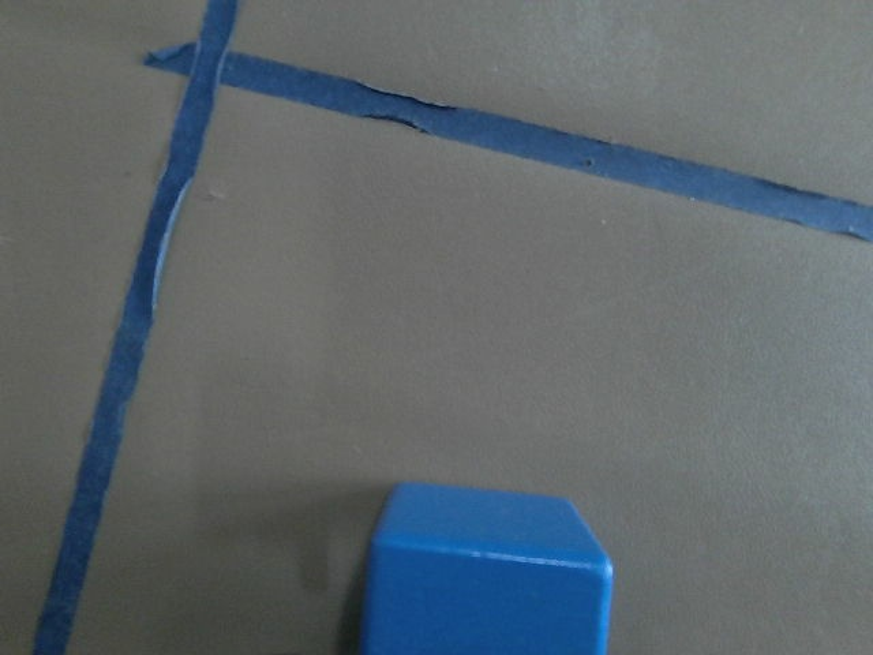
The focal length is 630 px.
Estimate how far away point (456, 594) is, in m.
0.13
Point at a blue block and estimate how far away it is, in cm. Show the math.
Position in the image: (478, 572)
Edges: (368, 569), (611, 569)
Size in the image = 611 − 368 = 243 px
Actual size ≈ 5.1 cm
Distance from the camera = focal length × actual size ÷ size in the image = 630 × 5.1 ÷ 243 = 13.2 cm
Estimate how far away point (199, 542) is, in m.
0.18
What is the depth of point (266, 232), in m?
0.18
